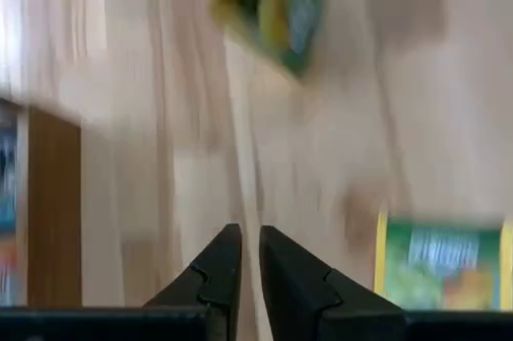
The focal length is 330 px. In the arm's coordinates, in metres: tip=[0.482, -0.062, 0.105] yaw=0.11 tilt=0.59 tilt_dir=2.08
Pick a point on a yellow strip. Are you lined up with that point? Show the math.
Yellow strip: pixel (508, 233)
Spot straight below the gripper: (280, 244)
Error right in the picture ≈ 0.115 m
Error up in the picture ≈ 0.004 m
Picture right, in the arm's axes = (cos(yaw), sin(yaw)) = (cos(0.11), sin(0.11)) = (0.994, 0.110)
Picture up, in the arm's axes = (-sin(yaw), cos(yaw)) = (-0.110, 0.994)
Move = error right × picture right + error up × picture up = 0.115 × (0.994, 0.110) + 0.004 × (-0.110, 0.994) = (0.114, 0.017) m
New position = tip + move = (0.482, -0.062) + (0.114, 0.017) = (0.596, -0.045) m
Length of the move = √(0.114² + 0.017²) = 0.115 m
Lined up (within 0.02 m)? 0.115 ≥ 0.02, so no
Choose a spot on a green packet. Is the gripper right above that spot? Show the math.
Green packet: pixel (444, 262)
Spot straight below the gripper: (280, 244)
Error right in the picture ≈ 0.084 m
Error up in the picture ≈ -0.009 m
Picture right, in the arm's axes = (cos(yaw), sin(yaw)) = (cos(0.11), sin(0.11)) = (0.994, 0.110)
Picture up, in the arm's axes = (-sin(yaw), cos(yaw)) = (-0.110, 0.994)
Move = error right × picture right + error up × picture up = 0.084 × (0.994, 0.110) + (-0.009) × (-0.110, 0.994) = (0.084, 0.000) m
New position = tip + move = (0.482, -0.062) + (0.084, 0.000) = (0.566, -0.062) m
Length of the move = √(0.084² + 0.000²) = 0.084 m
Lined up (within 0.02 m)? 0.084 ≥ 0.02, so no
